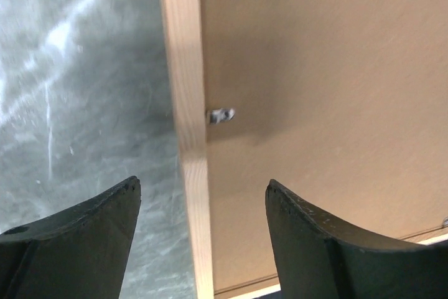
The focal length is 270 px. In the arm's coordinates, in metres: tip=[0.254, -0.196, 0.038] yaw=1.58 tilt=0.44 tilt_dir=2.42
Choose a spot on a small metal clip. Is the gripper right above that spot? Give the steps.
Small metal clip: pixel (221, 115)
Where the gripper would land: (196, 168)
Offset right in the image ≈ 0.017 m
Offset up in the image ≈ 0.028 m
Image right, in the arm's axes = (cos(yaw), sin(yaw)) = (cos(1.58), sin(1.58)) = (-0.009, 1.000)
Image up, in the arm's axes = (-sin(yaw), cos(yaw)) = (-1.000, -0.009)
Move = offset right * image right + offset up * image up = 0.017 * (-0.009, 1.000) + 0.028 * (-1.000, -0.009) = (-0.028, 0.017) m
Goal = tip + move = (0.254, -0.196) + (-0.028, 0.017) = (0.226, -0.179) m
Distance to move = sqrt((-0.028)^2 + 0.017^2) = 0.033 m
Lined up (within 0.02 m)? 0.033 >= 0.02, so no
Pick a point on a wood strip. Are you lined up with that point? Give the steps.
Wood strip: pixel (197, 190)
Where the gripper would land: (196, 168)
Offset right in the image ≈ -0.001 m
Offset up in the image ≈ -0.016 m
Image right, in the arm's axes = (cos(yaw), sin(yaw)) = (cos(1.58), sin(1.58)) = (-0.009, 1.000)
Image up, in the arm's axes = (-sin(yaw), cos(yaw)) = (-1.000, -0.009)
Move = offset right * image right + offset up * image up = -0.001 * (-0.009, 1.000) + (-0.016) * (-1.000, -0.009) = (0.016, -0.001) m
Goal = tip + move = (0.254, -0.196) + (0.016, -0.001) = (0.270, -0.197) m
Distance to move = sqrt(0.016^2 + (-0.001)^2) = 0.016 m
Lined up (within 0.02 m)? 0.016 < 0.02, so yes
